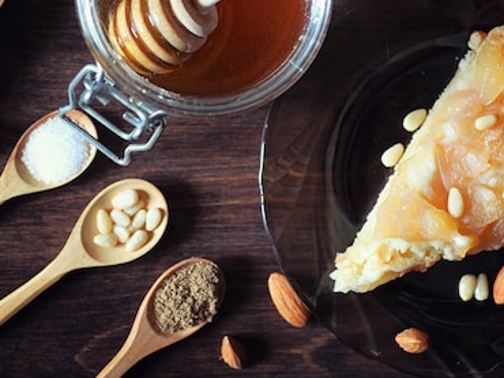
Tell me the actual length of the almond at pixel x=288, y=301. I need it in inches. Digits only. 0.9
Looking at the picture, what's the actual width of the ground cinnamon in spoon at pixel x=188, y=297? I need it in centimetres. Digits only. 2.4
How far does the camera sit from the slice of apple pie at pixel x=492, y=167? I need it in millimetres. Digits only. 538
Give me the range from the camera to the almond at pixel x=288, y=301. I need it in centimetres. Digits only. 57.0
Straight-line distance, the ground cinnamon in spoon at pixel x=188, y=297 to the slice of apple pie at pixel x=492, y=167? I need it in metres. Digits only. 0.129
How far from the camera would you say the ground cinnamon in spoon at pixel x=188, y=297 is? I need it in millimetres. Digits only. 567
